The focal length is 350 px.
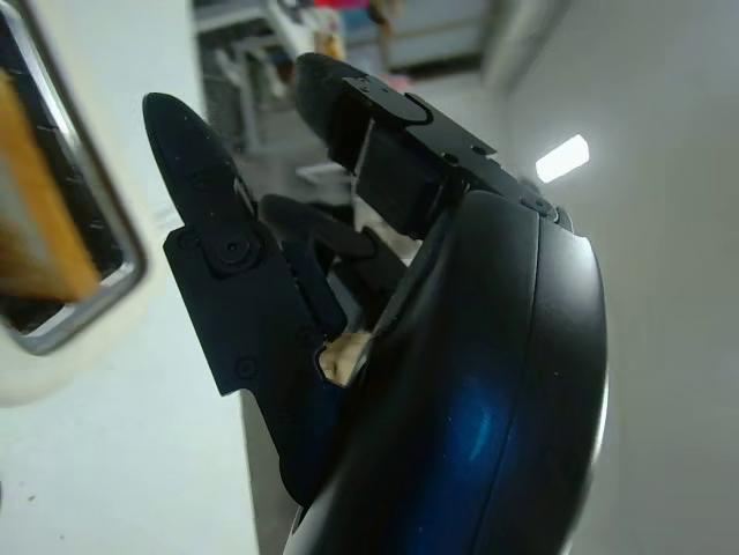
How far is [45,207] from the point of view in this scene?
5.37 inches

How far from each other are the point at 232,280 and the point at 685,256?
2514mm

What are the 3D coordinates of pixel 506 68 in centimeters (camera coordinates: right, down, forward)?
(135.4, -183.8, 313.6)

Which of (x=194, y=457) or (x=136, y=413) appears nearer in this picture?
(x=136, y=413)

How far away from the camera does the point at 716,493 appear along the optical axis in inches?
67.02

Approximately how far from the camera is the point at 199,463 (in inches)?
18.49

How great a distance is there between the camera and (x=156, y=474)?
39.4cm

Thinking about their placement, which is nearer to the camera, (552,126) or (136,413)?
(136,413)

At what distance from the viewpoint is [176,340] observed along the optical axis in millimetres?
445

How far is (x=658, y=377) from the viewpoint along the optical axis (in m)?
2.01

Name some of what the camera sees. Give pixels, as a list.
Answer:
- toast [35, 231]

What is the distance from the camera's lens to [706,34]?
1.64 meters

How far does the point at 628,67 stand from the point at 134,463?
292.0 cm

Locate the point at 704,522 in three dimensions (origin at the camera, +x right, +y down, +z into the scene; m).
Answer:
(1.876, 1.350, 1.754)

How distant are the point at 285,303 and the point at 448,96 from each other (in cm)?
385.8

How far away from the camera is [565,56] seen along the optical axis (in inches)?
100.24

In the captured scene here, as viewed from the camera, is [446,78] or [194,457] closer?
[194,457]

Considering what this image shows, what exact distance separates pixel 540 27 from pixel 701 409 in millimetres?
2862
